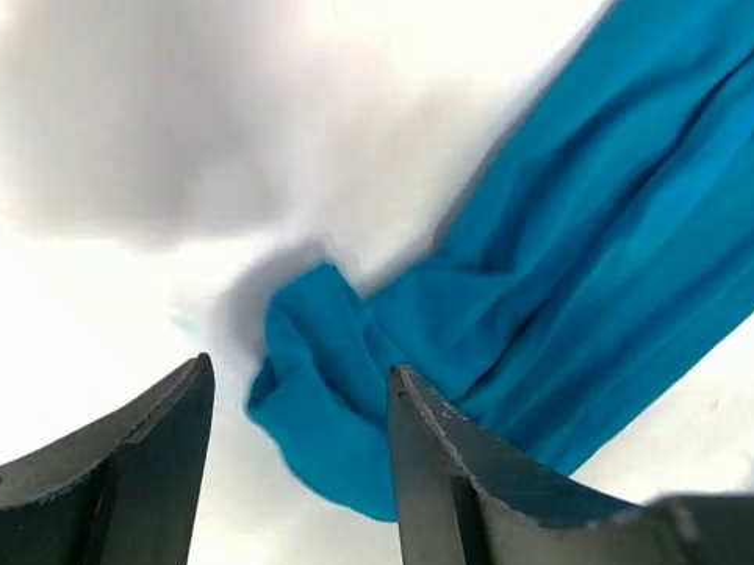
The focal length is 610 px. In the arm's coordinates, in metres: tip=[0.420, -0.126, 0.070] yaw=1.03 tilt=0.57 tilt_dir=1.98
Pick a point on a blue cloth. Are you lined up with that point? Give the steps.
Blue cloth: at (654, 201)
Where the gripper would land: (242, 282)
Gap right in the image ≈ 0.153 m
Gap up in the image ≈ 0.019 m
Image right, in the arm's axes = (cos(yaw), sin(yaw)) = (cos(1.03), sin(1.03)) = (0.515, 0.857)
Image up, in the arm's axes = (-sin(yaw), cos(yaw)) = (-0.857, 0.515)
Move = gap right × image right + gap up × image up = 0.153 × (0.515, 0.857) + 0.019 × (-0.857, 0.515) = (0.063, 0.141) m
Target = tip + move = (0.420, -0.126) + (0.063, 0.141) = (0.483, 0.015) m
Distance to move = √(0.063² + 0.141²) = 0.154 m
Lined up (within 0.02 m)? 0.154 ≥ 0.02, so no
